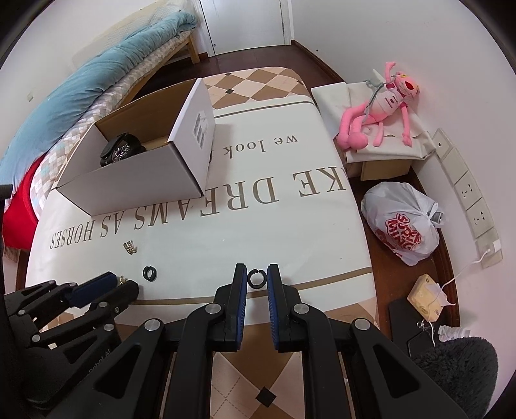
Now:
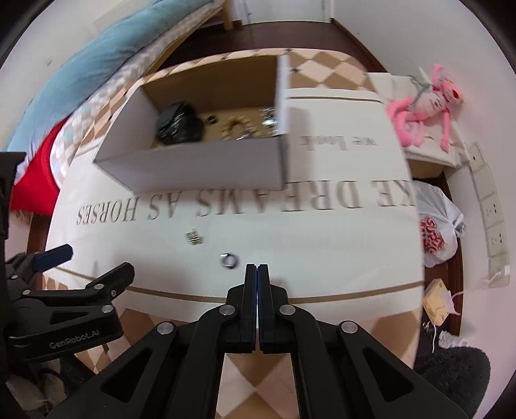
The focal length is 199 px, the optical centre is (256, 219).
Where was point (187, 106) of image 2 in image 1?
[130, 136]
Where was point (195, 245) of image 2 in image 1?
[131, 254]
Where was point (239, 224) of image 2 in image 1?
[164, 232]
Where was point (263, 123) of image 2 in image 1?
hidden
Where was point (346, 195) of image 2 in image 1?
[262, 192]
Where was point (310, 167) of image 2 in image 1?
[228, 173]
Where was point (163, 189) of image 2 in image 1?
[110, 210]
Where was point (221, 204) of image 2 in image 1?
[152, 216]
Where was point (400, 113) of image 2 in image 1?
[357, 118]
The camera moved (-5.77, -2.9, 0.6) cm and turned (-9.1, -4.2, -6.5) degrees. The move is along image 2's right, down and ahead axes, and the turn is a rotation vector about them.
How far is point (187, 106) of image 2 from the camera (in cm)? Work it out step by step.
Match in image 1: (130, 136)
Lens distortion: too large to triangulate
Estimated depth ≈ 18.1 cm
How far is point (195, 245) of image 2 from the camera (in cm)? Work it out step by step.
Match in image 1: (131, 254)
Lens distortion: too large to triangulate
Estimated depth ≈ 17.1 cm
